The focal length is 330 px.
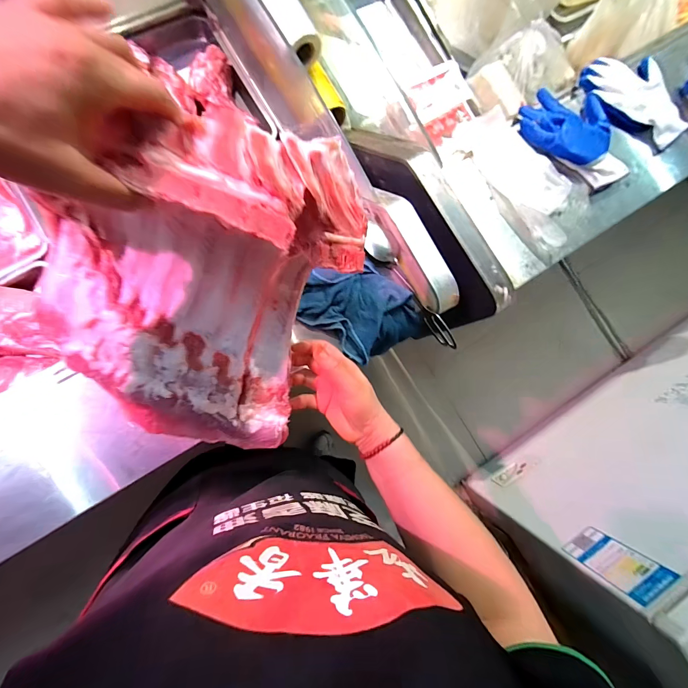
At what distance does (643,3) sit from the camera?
0.716m

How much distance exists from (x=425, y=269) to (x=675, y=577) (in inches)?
29.74

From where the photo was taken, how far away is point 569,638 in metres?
1.014

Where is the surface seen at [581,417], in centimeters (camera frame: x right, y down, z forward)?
(87.3, 27.1, 122.0)

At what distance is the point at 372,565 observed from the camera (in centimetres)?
22.7

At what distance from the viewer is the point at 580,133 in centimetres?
55.7

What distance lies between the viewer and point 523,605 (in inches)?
11.87

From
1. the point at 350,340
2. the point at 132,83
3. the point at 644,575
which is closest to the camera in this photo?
the point at 132,83

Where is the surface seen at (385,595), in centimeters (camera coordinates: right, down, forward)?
(2.5, 15.1, 20.0)

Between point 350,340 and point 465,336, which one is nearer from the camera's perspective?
point 350,340

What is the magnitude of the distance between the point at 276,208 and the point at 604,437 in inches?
50.59

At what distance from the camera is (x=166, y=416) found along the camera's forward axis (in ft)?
1.213

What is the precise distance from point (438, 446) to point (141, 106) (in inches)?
53.61

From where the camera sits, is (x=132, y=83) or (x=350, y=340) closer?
(x=132, y=83)

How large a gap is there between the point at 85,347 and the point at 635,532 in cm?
114.8

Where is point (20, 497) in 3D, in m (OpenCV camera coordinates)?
(-0.487, 0.231, 0.500)

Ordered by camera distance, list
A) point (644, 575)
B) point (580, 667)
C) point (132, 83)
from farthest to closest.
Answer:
point (644, 575) → point (580, 667) → point (132, 83)

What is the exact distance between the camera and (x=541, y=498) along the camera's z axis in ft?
3.451

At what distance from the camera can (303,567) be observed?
215 mm

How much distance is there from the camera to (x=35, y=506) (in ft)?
1.714

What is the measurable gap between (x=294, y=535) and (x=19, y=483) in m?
0.507

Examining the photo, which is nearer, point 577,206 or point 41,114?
point 41,114
